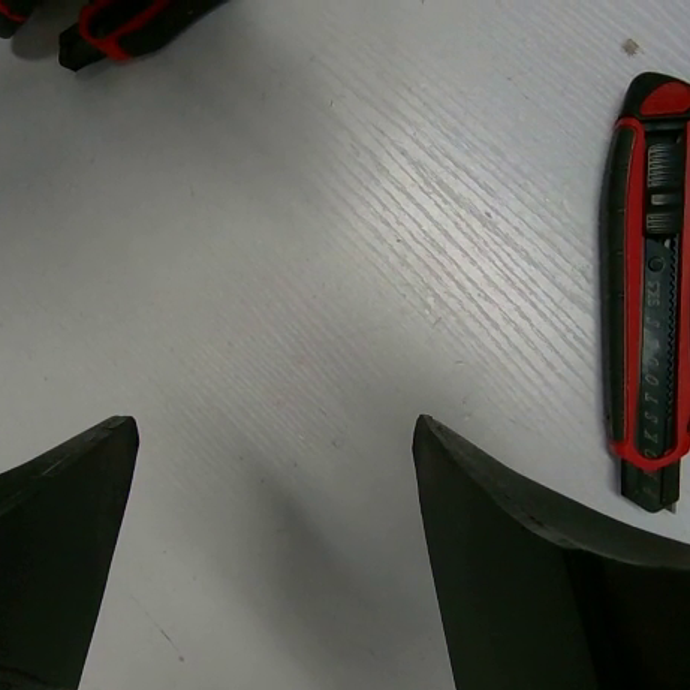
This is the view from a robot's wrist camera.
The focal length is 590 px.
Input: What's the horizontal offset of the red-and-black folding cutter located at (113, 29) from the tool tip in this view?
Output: 7.9 cm left
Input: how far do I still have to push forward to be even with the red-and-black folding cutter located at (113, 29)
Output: 20.2 cm
